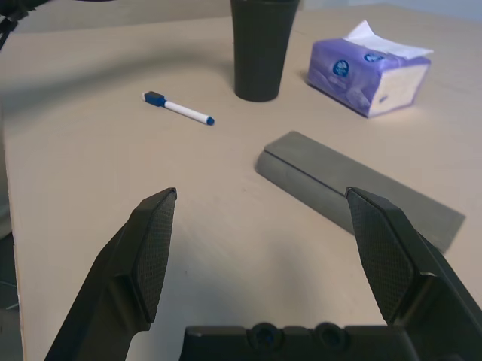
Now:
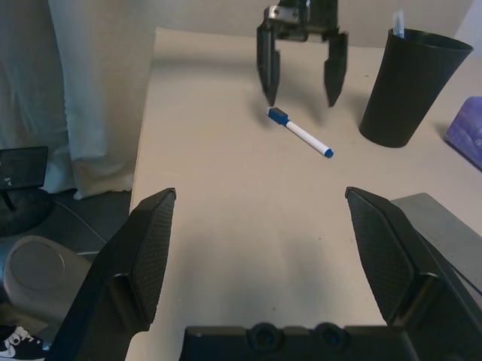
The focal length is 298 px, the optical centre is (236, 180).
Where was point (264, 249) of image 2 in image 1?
hidden
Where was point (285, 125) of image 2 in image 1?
[163, 105]
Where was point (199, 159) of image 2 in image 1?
[81, 163]
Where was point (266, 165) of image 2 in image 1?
[154, 148]
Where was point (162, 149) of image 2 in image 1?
[36, 164]
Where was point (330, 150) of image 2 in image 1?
[210, 117]
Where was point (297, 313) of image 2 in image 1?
[213, 272]
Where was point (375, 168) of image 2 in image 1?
[255, 123]
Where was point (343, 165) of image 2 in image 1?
[227, 128]
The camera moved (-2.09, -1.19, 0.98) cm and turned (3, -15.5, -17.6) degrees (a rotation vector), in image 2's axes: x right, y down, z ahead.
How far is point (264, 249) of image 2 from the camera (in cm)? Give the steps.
Match in image 1: hidden, so can't triangulate
Depth by eye ≈ 22.5 cm
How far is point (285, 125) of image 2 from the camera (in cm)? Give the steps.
Match in image 1: (163, 105)
Lens distortion: small
Without the rotation = (163, 105) rotated by (-3, 15.5, 17.6) degrees = (267, 117)
Disparity in x = 267 − 285 = -18 px
Pixels from centre = 267 − 236 = 31 px
Depth = (focal length × move right − pixels from centre × move ahead) / disparity = (298 × (-2.09) − 31 × 0.98) / (-18) = (-622.82 − 30.38) / (-18) = -653.2 / (-18) = 36.3 cm
